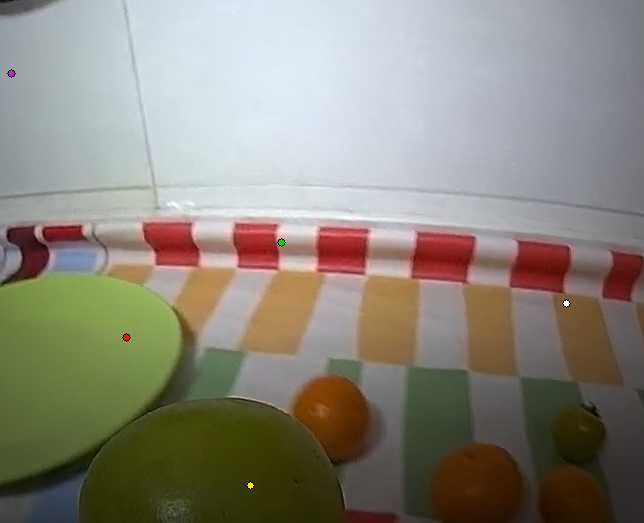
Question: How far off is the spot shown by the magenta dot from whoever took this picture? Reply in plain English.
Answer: Somewhere near 45.0 centimetres.

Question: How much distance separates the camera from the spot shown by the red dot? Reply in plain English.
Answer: About 37.5 centimetres from the camera.

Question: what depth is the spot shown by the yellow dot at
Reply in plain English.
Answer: It's roughly 8.8 centimetres from the lens.

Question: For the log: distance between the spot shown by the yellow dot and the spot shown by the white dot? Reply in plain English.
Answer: 39.0 centimetres or so.

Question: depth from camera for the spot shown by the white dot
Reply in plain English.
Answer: 42.7 centimetres or so.

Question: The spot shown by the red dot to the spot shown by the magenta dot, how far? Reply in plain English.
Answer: roughly 26.1 centimetres

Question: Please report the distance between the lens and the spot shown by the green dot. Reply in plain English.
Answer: Maybe 46.3 centimetres.

